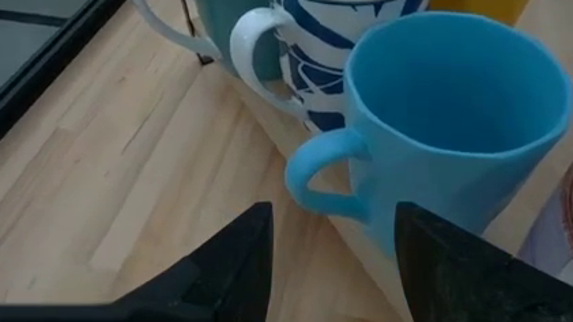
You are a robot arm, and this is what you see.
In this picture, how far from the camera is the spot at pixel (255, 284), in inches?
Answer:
~3.2 inches
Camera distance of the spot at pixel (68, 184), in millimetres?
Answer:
~327 millimetres
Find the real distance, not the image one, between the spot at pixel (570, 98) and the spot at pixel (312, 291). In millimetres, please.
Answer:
~172 millimetres
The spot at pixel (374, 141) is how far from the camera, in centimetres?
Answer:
~16.2 centimetres
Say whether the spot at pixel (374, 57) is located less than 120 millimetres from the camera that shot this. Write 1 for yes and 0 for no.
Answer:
0
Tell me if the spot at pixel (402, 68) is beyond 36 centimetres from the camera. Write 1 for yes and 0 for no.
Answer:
0
